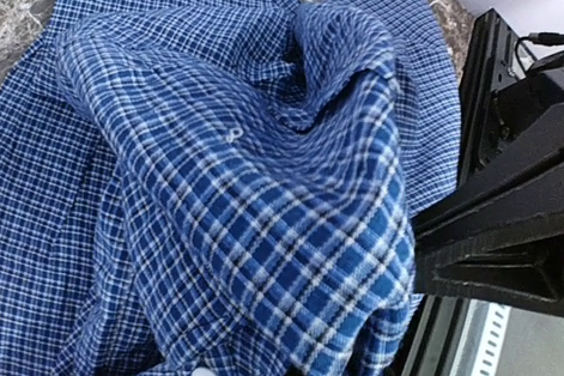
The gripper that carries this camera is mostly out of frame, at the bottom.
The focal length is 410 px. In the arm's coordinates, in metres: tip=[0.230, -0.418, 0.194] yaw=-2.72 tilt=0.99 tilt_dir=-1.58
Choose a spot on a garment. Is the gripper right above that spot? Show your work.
Garment: pixel (240, 259)
Where the gripper would land: (254, 355)
Offset right in the image ≈ -0.024 m
Offset up in the image ≈ 0.025 m
Image right, in the arm's axes = (cos(yaw), sin(yaw)) = (cos(-2.72), sin(-2.72)) = (-0.912, -0.409)
Image up, in the arm's axes = (-sin(yaw), cos(yaw)) = (0.409, -0.912)
Move = offset right * image right + offset up * image up = -0.024 * (-0.912, -0.409) + 0.025 * (0.409, -0.912) = (0.032, -0.013) m
New position = tip + move = (0.230, -0.418) + (0.032, -0.013) = (0.262, -0.431) m
Length of the move = sqrt(0.032^2 + (-0.013)^2) = 0.035 m
Lined up (within 0.02 m)? 0.035 >= 0.02, so no
